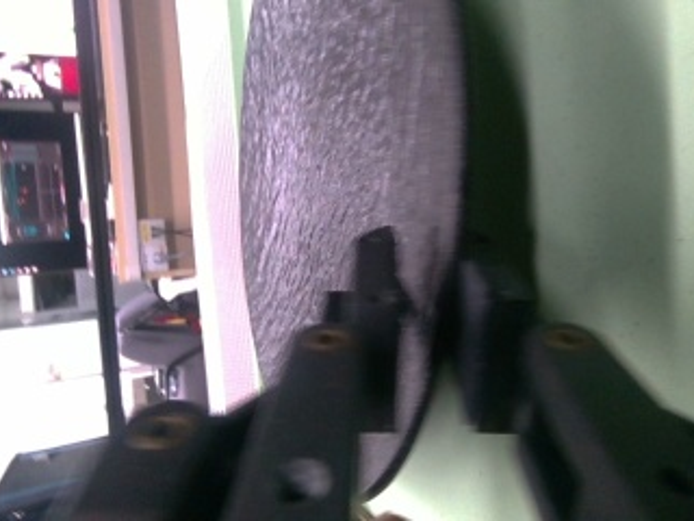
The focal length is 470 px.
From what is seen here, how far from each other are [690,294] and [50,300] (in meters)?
4.736

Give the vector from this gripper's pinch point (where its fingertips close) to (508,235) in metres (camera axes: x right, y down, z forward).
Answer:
(0.025, -0.008, 0.005)

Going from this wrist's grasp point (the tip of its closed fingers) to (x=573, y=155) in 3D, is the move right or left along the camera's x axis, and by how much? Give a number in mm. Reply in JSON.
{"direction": "right", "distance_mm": 38}

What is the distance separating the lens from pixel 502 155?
129 millimetres

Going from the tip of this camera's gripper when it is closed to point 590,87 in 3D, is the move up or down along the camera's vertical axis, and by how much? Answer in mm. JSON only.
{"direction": "up", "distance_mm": 40}

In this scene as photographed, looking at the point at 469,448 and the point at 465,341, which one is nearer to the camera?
the point at 465,341

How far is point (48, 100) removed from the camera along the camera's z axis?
181.6cm

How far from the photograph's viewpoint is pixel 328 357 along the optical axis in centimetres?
7.4

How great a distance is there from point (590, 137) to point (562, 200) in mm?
17

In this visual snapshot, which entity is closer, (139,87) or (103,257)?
(103,257)

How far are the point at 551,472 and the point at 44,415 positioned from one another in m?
4.742

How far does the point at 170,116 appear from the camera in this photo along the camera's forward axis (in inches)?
65.44

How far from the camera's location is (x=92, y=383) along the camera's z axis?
408.2 centimetres

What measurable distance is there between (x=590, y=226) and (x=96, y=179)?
1.331 m

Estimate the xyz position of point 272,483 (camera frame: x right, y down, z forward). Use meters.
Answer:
(-0.008, 0.024, 0.052)

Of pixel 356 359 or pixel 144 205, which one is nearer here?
pixel 356 359

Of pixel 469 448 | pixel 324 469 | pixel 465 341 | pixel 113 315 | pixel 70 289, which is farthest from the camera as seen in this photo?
pixel 70 289

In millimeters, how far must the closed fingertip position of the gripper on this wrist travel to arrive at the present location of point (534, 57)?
60

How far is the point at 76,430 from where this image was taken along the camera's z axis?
398.9 cm

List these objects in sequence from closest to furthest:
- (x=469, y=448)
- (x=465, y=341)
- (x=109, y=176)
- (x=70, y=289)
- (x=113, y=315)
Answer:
(x=465, y=341) < (x=469, y=448) < (x=113, y=315) < (x=109, y=176) < (x=70, y=289)

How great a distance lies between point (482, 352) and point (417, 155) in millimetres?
63

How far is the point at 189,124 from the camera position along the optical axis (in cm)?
53.8

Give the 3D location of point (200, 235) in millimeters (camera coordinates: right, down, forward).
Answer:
(-159, -27, 524)

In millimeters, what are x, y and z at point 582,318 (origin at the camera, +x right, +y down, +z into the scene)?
(57, 14, 111)

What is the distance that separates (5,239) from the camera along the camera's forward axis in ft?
5.886

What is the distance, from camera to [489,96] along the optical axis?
12.3cm

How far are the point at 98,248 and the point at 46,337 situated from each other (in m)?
3.446
